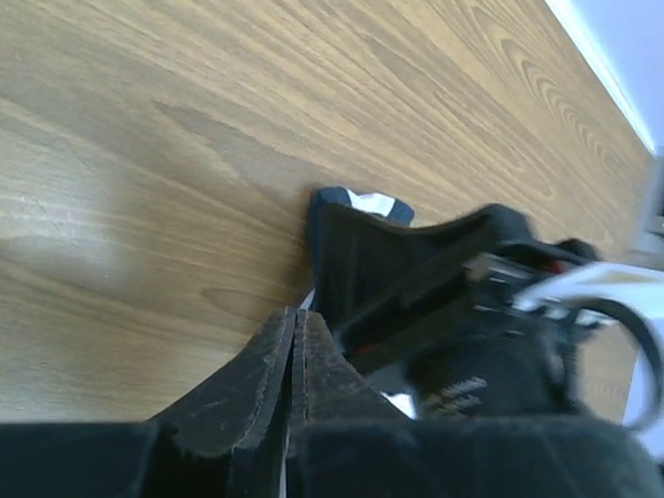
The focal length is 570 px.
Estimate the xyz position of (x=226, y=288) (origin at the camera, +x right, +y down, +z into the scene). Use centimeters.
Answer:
(-5.2, 1.9, 28.1)

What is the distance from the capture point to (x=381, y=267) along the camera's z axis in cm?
24.1

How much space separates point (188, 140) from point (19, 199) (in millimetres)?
77

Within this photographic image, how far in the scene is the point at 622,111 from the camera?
0.629m

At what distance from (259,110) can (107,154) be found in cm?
8.2

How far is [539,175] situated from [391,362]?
35.1cm

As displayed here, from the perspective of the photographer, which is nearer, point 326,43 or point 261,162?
point 261,162

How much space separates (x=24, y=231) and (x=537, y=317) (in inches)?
7.57

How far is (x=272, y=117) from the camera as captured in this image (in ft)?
0.951

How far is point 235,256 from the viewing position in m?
0.283

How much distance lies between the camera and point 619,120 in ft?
2.061

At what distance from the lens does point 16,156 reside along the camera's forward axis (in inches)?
8.16

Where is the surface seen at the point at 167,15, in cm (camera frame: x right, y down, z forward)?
(-7.1, -10.0, 24.3)

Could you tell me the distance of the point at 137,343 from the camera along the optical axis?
25.0 cm

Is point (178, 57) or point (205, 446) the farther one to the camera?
point (178, 57)

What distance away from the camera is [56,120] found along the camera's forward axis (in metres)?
0.216

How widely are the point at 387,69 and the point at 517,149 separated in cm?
17.3

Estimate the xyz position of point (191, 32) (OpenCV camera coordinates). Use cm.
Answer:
(-6.2, -9.6, 25.3)

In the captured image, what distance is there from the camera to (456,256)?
0.197 metres

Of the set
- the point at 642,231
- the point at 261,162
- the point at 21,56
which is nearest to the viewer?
the point at 642,231

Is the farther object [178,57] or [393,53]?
[393,53]

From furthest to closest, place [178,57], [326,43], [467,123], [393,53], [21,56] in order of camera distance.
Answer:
[467,123] → [393,53] → [326,43] → [178,57] → [21,56]

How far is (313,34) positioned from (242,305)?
0.147 metres
